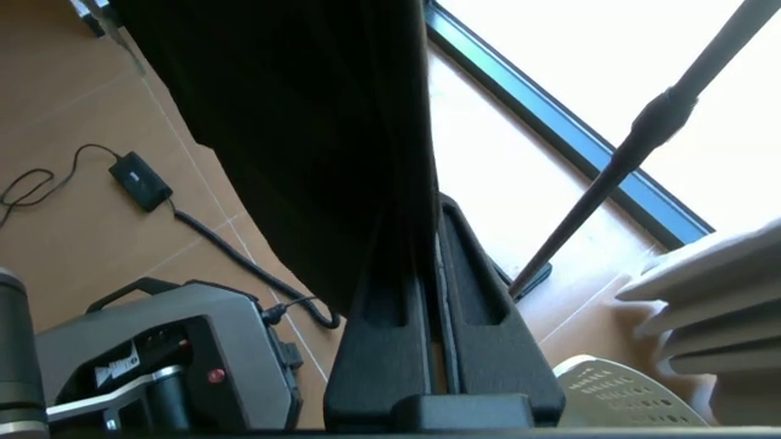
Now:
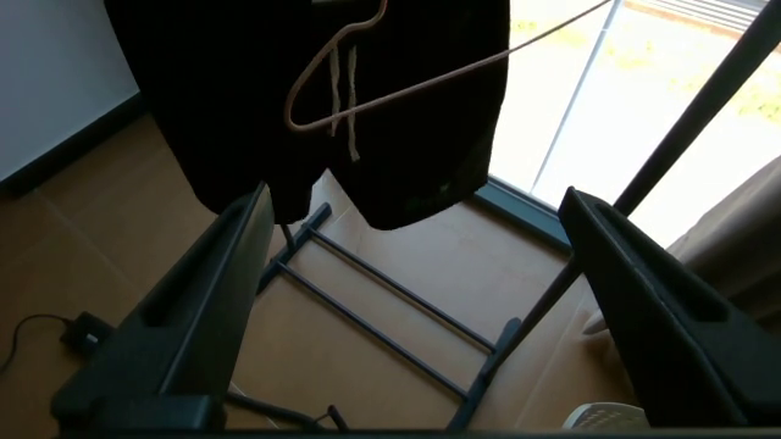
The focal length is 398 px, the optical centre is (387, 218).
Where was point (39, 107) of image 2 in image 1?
out of view
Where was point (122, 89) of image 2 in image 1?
out of view
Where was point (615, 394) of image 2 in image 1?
[630, 364]
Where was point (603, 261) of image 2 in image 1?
on the gripper
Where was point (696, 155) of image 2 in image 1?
out of view
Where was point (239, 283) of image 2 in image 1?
on the gripper
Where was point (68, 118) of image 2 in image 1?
out of view
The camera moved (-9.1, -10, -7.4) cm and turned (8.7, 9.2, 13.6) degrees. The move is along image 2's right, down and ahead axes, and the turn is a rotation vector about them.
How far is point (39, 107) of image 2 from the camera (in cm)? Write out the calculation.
Match in image 1: out of view, so can't triangulate
Depth by eye ≈ 138.9 cm
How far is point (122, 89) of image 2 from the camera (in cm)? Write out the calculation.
Match in image 1: out of view, so can't triangulate
Depth by eye ≈ 157.8 cm
